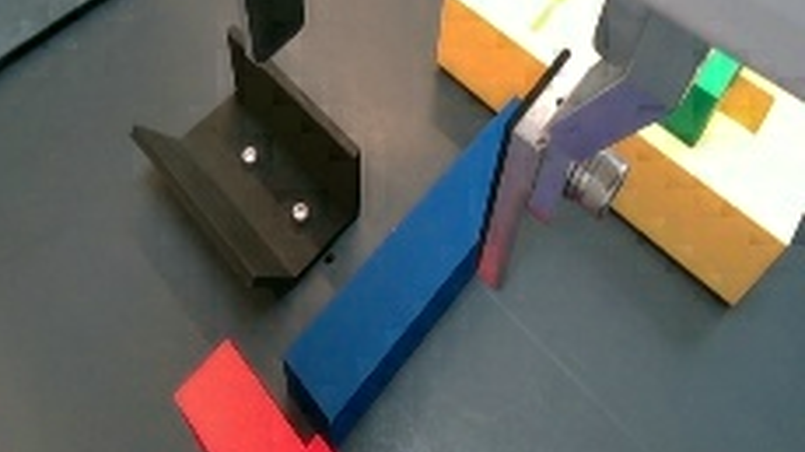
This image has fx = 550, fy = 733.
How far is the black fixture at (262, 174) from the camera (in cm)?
36.8
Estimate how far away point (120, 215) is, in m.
0.357
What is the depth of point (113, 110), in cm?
39.7
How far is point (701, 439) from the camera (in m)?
0.293
